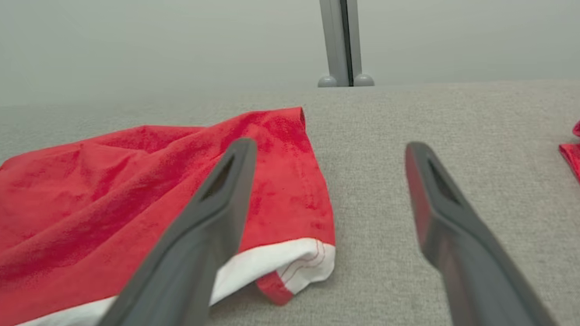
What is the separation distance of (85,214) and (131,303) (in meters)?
0.18

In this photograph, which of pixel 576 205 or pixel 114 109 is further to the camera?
pixel 114 109

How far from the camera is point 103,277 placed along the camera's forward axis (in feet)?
0.69

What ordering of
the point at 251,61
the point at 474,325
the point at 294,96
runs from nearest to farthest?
the point at 474,325, the point at 294,96, the point at 251,61

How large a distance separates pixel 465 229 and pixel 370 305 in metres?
0.15

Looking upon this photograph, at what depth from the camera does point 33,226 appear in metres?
0.24

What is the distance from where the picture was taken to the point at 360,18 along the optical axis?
646mm

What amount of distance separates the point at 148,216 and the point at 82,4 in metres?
0.72

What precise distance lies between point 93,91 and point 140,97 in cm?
45.9

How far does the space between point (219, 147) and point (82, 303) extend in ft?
0.36

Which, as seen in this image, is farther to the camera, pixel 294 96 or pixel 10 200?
pixel 294 96

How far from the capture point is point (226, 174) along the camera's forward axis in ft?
0.31

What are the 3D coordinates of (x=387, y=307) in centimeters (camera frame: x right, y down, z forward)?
(5.2, 7.7, 20.4)

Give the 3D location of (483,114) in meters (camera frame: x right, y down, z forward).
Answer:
(0.179, -0.045, 0.332)

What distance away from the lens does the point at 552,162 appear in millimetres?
263

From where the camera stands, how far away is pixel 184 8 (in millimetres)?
712

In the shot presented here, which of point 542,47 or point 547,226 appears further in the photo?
point 542,47

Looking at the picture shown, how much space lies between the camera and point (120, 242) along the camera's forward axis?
21.4 centimetres

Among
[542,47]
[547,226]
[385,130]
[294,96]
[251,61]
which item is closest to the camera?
[547,226]

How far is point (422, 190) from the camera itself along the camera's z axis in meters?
0.09

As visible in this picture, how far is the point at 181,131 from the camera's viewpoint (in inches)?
11.62

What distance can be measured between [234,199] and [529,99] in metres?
0.36

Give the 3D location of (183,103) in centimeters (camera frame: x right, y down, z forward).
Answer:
(-12.7, -7.3, 47.0)
